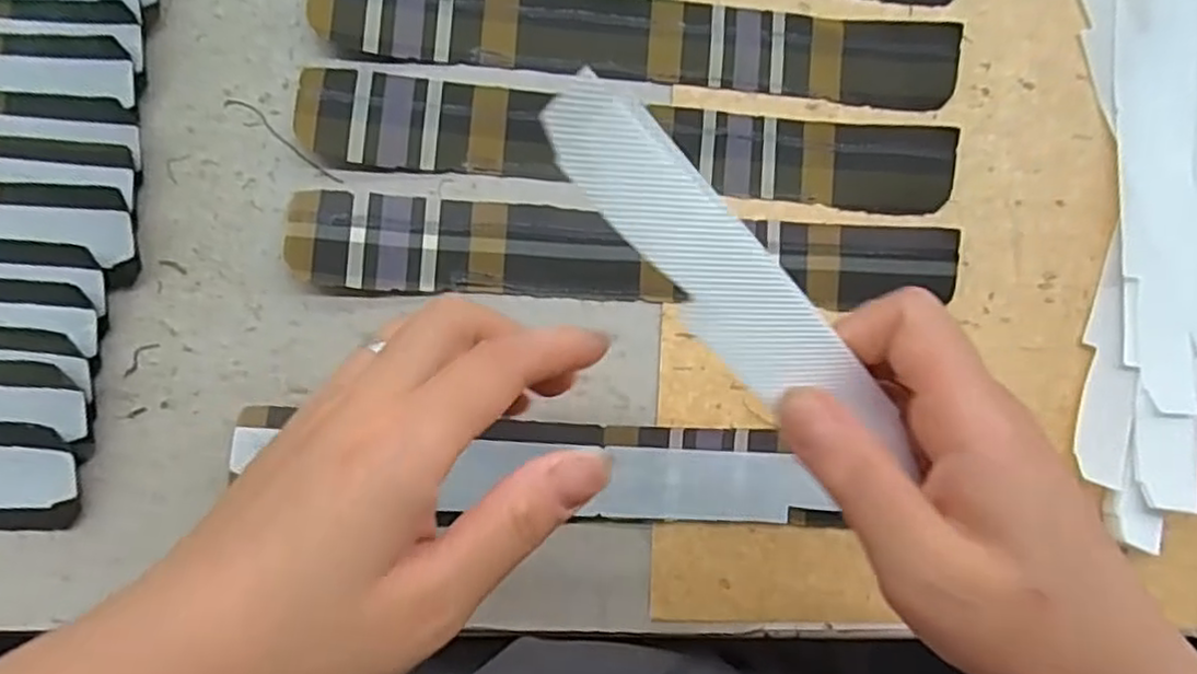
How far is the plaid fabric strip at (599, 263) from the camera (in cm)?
29.0
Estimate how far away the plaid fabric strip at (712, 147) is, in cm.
29.3
